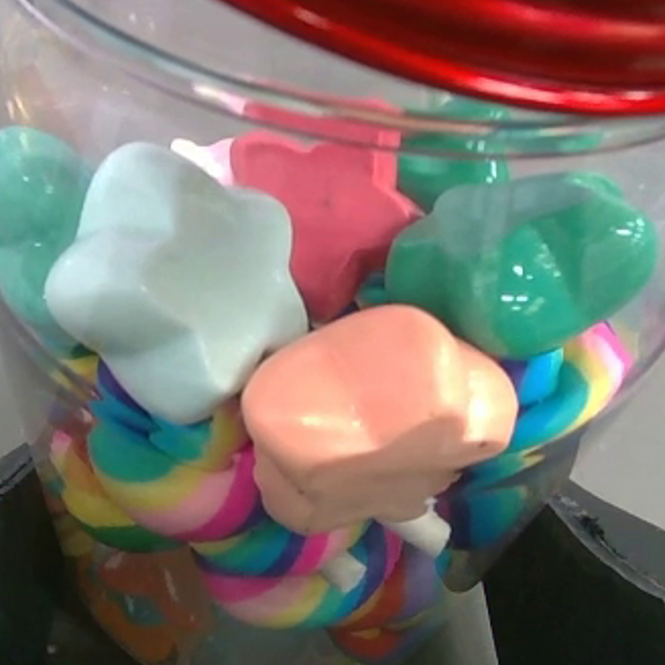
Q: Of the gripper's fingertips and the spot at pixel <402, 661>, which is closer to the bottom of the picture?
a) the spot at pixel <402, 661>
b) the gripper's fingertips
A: a
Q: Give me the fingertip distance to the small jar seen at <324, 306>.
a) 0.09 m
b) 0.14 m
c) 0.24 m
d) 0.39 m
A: a
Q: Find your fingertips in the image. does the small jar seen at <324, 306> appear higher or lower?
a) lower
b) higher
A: b
